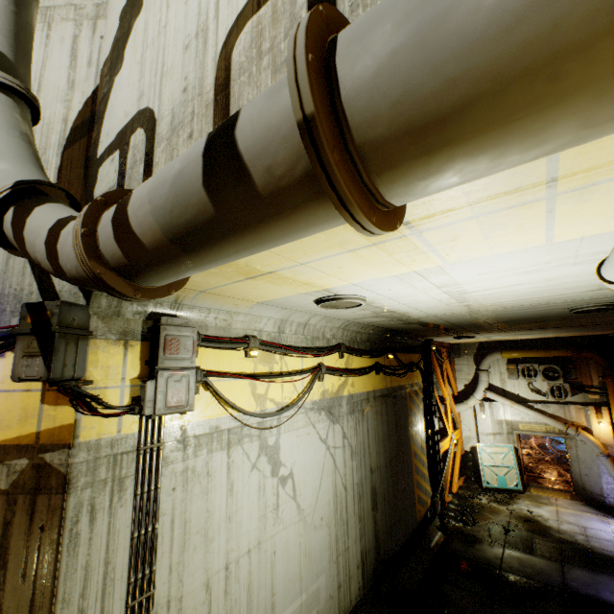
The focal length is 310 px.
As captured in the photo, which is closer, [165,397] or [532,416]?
[165,397]

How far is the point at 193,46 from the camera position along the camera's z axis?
2533mm

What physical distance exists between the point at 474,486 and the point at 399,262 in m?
16.9

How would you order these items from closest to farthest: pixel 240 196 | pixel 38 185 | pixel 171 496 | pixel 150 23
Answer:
pixel 240 196 → pixel 38 185 → pixel 150 23 → pixel 171 496

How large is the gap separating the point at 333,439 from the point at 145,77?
22.8ft

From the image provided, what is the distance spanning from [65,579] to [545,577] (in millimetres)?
11972

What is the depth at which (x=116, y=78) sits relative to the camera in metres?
3.65

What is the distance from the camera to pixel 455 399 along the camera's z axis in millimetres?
17031

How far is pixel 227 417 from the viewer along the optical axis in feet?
15.7

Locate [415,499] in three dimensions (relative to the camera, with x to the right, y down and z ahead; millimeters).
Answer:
(3655, 6457, 10305)

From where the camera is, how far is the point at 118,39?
150 inches

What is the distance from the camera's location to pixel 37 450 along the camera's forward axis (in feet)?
10.6

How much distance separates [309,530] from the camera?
19.4 ft

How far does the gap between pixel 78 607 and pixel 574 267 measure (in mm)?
6424

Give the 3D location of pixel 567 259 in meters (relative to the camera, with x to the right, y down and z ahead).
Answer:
(2.78, -0.51, 3.28)

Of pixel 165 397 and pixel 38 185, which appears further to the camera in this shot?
pixel 165 397

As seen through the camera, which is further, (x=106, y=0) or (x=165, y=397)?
(x=106, y=0)

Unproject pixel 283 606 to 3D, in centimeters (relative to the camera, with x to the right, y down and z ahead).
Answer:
(-40, 505, 517)

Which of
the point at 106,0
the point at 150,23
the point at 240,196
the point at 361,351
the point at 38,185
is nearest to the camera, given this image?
the point at 240,196

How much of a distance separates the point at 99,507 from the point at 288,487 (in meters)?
3.20

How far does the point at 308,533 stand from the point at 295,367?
3.15 meters

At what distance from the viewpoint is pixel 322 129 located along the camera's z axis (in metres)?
0.72

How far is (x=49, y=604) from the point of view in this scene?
9.68ft
